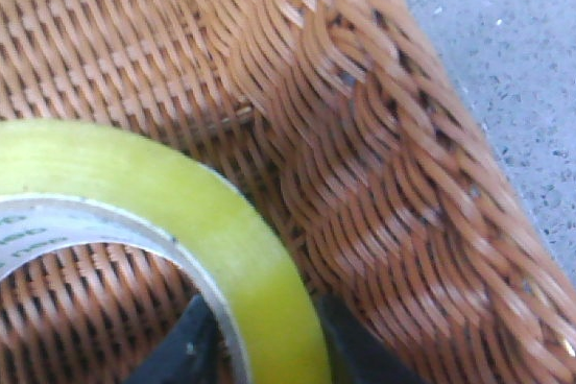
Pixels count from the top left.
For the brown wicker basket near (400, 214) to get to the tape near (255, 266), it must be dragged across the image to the left.
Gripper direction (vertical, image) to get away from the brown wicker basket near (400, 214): down.
